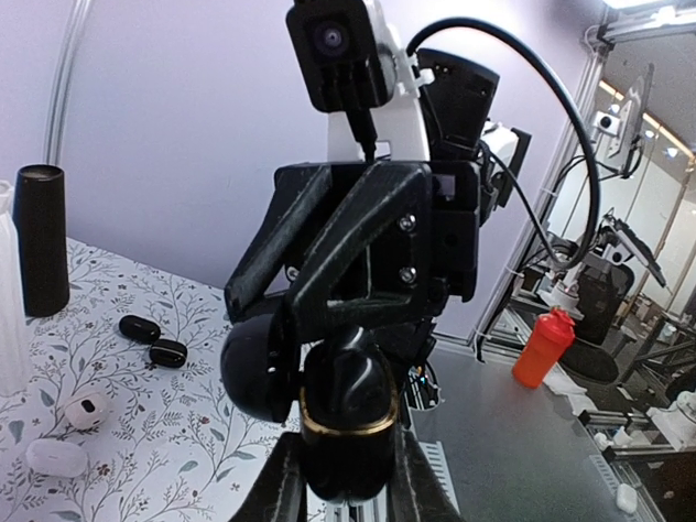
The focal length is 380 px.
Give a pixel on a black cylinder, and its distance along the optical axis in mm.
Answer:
(42, 237), 391 mm

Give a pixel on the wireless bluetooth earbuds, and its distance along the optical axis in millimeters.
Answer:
[140,327], 482 millimeters

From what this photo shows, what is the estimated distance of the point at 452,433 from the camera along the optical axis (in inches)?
20.62

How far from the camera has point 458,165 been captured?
0.157 metres

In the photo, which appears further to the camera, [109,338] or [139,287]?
[139,287]

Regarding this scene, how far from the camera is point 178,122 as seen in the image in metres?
0.631

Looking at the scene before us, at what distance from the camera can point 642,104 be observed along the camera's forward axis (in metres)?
0.461

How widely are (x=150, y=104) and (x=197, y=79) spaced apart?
109 millimetres

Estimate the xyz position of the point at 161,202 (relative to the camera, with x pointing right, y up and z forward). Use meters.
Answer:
(-0.374, 0.118, 0.685)

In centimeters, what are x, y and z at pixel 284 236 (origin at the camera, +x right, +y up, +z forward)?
(-2.2, 0.9, 12.9)

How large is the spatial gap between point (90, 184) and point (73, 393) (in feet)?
1.653

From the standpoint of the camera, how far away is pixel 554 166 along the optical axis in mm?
660

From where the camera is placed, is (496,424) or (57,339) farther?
(496,424)

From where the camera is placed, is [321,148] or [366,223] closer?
[366,223]

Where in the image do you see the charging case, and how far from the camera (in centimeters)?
[345,384], 7.4 centimeters

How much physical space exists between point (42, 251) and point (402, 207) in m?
0.513

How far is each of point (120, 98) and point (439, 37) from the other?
2.045 feet

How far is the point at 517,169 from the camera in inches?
18.53

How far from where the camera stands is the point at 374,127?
0.161 metres

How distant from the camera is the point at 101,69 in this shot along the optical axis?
0.580 metres
